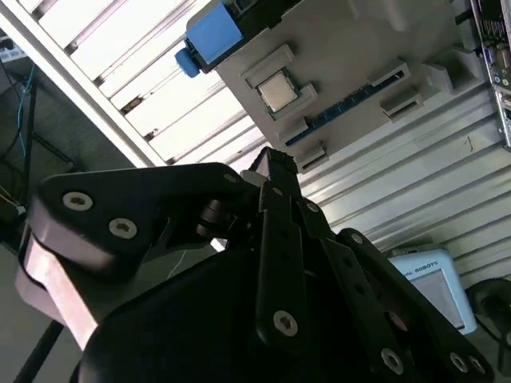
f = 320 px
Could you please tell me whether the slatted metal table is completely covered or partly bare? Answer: The slatted metal table is partly bare, with many of its slats showing.
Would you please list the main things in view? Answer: There is a black gripper, a slatted metal table, a grey fixture holding a square silver chip and a long dark strip, a blue part, a light blue and white device with a screen, part of a circuit board, and some cables.
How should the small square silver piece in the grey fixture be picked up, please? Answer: Gently, by its edges.
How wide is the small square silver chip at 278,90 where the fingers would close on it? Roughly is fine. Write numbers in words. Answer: Three centimetres
